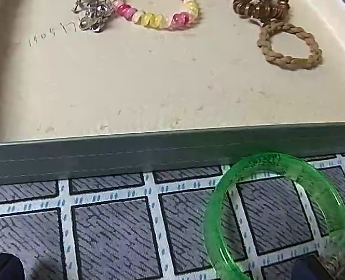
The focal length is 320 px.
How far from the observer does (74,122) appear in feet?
0.50

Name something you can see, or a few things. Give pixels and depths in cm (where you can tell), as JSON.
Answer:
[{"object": "pink-yellow bead bracelet", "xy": [158, 2]}, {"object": "braided brown tie", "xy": [290, 46]}, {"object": "shallow tray", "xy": [178, 150], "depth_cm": 13.3}, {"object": "green bangle", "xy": [272, 230]}, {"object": "grey checked cloth", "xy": [49, 276], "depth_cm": 11.4}]

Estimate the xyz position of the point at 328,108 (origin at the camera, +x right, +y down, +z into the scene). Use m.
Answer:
(0.104, -0.022, 0.196)

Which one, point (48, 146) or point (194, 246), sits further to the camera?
point (194, 246)

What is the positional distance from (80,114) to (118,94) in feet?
0.08

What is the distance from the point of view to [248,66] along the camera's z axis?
0.656 feet

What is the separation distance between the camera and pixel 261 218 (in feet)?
0.48

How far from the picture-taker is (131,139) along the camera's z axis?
4.65 inches

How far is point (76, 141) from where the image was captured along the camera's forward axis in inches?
4.42

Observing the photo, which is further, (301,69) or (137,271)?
(301,69)

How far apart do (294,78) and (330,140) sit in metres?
0.06

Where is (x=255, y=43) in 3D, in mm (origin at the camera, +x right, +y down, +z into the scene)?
(59, -69, 216)

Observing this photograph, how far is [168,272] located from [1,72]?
14.1 centimetres

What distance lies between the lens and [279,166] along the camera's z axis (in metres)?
0.16

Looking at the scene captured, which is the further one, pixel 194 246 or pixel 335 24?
pixel 335 24

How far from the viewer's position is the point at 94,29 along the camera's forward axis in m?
0.19

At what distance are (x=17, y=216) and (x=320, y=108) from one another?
0.614ft

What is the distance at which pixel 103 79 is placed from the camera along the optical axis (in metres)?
0.17
